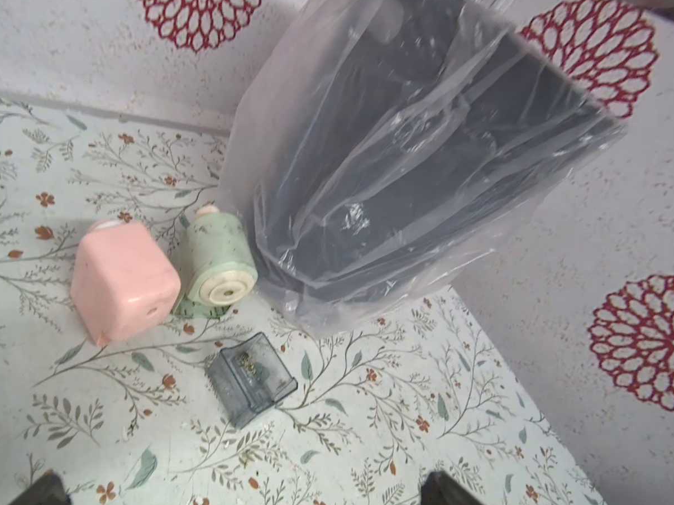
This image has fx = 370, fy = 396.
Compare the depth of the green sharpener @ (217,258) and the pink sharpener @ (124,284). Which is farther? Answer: green sharpener
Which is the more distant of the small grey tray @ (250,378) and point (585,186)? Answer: point (585,186)
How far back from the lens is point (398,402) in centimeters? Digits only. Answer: 42.3
